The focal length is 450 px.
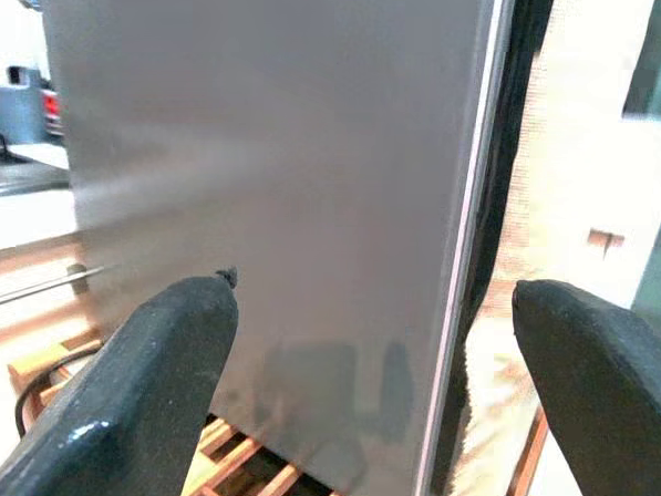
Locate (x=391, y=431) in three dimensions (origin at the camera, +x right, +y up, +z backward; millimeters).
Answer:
(34, -103, -251)

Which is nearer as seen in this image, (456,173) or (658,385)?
(658,385)

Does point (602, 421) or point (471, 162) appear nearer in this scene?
point (602, 421)

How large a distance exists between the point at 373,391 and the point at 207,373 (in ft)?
0.593

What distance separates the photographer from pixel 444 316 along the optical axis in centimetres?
20.9

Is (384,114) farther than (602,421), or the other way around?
(384,114)

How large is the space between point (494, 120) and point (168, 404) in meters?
0.155

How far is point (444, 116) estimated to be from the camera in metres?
0.180

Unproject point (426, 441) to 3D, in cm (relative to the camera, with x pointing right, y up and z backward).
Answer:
(5.2, -10.4, -23.9)

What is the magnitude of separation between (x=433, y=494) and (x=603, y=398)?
22.1 centimetres

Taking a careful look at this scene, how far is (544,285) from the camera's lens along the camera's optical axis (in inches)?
3.46

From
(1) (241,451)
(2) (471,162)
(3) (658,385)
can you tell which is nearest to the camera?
(3) (658,385)

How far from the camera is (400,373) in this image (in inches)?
9.22

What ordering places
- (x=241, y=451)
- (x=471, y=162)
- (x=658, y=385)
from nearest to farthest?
1. (x=658, y=385)
2. (x=471, y=162)
3. (x=241, y=451)

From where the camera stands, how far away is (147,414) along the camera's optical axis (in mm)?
61

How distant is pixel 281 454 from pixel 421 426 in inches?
5.43

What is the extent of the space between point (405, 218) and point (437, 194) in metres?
0.020

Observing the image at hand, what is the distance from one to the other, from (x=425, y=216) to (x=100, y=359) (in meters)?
0.157

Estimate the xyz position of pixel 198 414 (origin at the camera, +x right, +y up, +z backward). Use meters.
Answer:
(-0.024, -0.031, -0.083)

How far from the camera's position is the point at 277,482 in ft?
1.025

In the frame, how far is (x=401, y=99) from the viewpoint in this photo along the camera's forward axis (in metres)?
0.189

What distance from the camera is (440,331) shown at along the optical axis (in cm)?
21.3

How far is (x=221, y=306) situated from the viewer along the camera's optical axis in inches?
3.44
